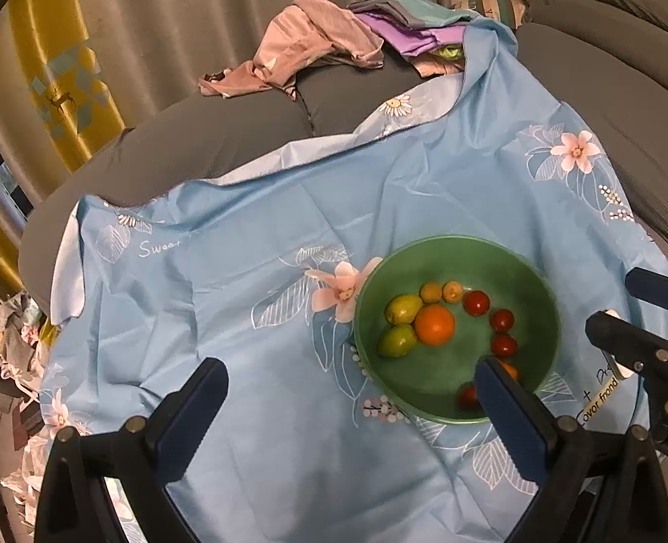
**Question:** does the camera sit more than 20 centimetres from the blue flowered cloth @ (257, 275)
Return a boolean.
**Answer:** True

**Question:** depth from camera for the green bowl @ (499, 270)
Roughly is fine. Use a full sentence.
**Answer:** In this image, the depth of the green bowl @ (499, 270) is roughly 31 centimetres.

**Question:** I want to know how far the spot at pixel (415, 475) is from the camera. Roughly is fine. Use a full sentence.
**Answer:** Looking through the camera, the spot at pixel (415, 475) is about 21 centimetres away.

**Question:** which one closer to camera, the spot at pixel (140, 201) or the spot at pixel (498, 160)? Use a full sentence.
**Answer:** Comparing the spot at pixel (140, 201) and the spot at pixel (498, 160), the smaller distance from the camera belongs to the spot at pixel (140, 201).

**Question:** How far off is the green bowl @ (499, 270) from the spot at pixel (140, 201)? Roughly is fine. Use a full sentence.
**Answer:** The spot at pixel (140, 201) and the green bowl @ (499, 270) are 57 centimetres apart.

